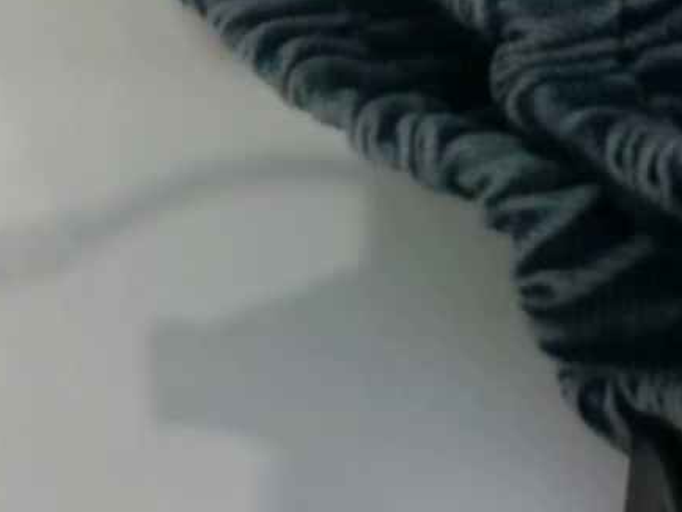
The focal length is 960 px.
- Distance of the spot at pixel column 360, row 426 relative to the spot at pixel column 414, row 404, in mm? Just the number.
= 10
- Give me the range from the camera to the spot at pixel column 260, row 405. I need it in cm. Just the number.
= 16.1
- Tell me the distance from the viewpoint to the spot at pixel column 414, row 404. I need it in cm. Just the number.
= 16.1
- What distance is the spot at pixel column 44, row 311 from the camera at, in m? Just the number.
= 0.158
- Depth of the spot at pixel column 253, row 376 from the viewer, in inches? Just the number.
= 6.3
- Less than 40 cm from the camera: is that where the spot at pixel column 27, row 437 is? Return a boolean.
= True
